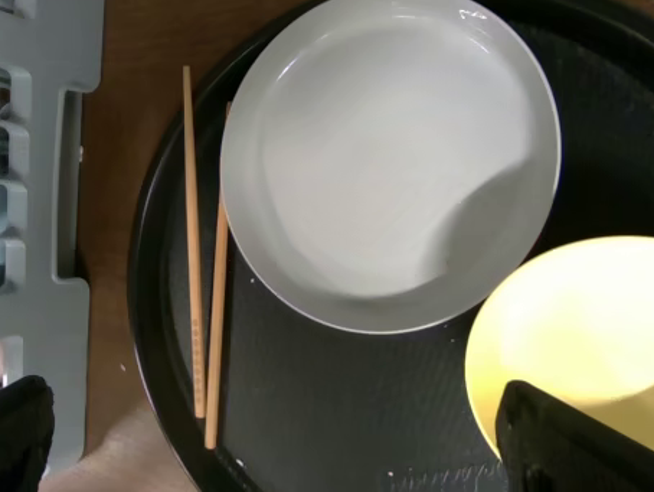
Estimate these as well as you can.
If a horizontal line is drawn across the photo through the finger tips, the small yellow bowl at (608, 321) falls above it.
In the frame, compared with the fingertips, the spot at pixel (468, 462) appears lower.
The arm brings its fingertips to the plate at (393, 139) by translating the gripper 0.07 m right, 0.01 m up and 0.19 m forward.
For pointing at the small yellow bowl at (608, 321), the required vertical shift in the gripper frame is down.
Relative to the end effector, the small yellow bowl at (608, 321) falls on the right.
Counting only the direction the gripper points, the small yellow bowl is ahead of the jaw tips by 0.11 m.
